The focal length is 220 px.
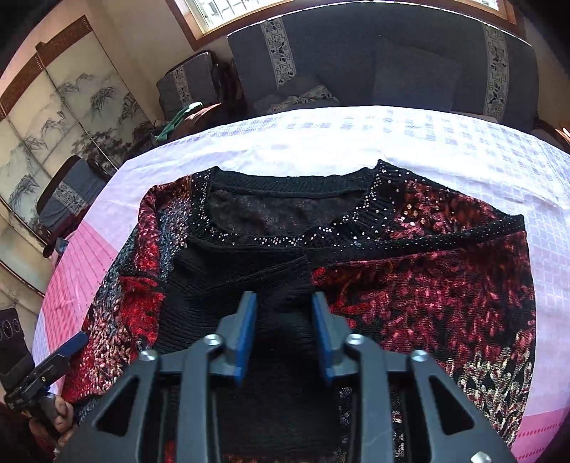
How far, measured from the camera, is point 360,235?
0.141m

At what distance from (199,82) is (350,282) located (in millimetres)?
1449

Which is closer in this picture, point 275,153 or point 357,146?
point 357,146

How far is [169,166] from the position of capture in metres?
0.333

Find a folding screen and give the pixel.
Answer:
[53, 118]

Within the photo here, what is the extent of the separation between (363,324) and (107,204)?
1.809 ft

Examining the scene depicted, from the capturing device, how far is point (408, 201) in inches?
5.58

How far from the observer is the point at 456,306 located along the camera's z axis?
95mm

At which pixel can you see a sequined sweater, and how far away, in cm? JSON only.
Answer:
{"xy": [428, 278], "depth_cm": 11.1}

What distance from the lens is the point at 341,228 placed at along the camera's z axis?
15.0 centimetres

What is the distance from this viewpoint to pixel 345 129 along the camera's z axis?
0.227 meters

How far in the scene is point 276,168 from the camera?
0.219 metres

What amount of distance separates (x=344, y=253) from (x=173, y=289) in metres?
0.131

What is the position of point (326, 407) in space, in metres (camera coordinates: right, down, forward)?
(0.021, 0.082, 0.084)

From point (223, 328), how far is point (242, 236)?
0.332ft

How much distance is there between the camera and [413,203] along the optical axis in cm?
13.9

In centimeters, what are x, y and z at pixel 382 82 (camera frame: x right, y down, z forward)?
(39.4, -63.4, 63.3)

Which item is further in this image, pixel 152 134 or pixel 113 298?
pixel 152 134

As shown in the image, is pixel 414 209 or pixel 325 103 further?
pixel 325 103

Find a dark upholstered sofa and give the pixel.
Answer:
[392,53]
